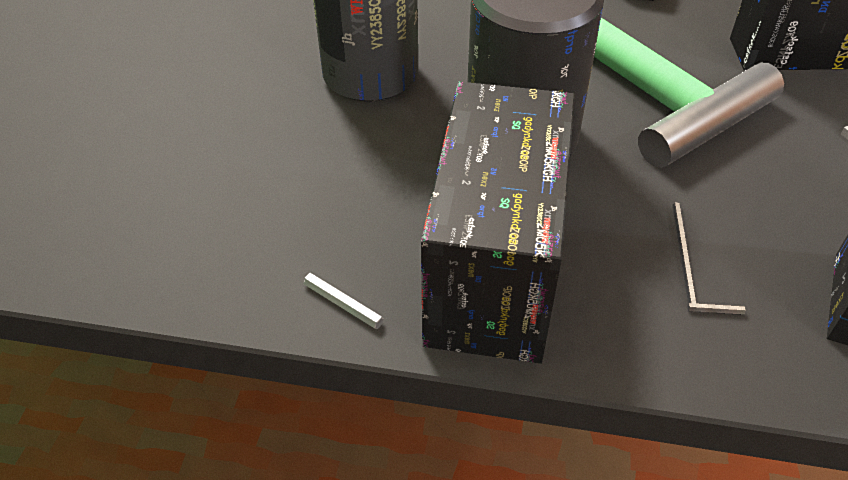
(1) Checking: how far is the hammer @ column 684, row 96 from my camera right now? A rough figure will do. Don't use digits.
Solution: five hundred thirty millimetres
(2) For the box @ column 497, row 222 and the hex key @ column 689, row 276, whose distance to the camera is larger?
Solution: the hex key
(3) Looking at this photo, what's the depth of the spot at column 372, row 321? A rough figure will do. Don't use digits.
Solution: four hundred thirty-three millimetres
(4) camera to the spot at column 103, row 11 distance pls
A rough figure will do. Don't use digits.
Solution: six hundred thirty-five millimetres
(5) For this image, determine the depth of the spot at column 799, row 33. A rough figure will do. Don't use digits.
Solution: five hundred fifty-six millimetres
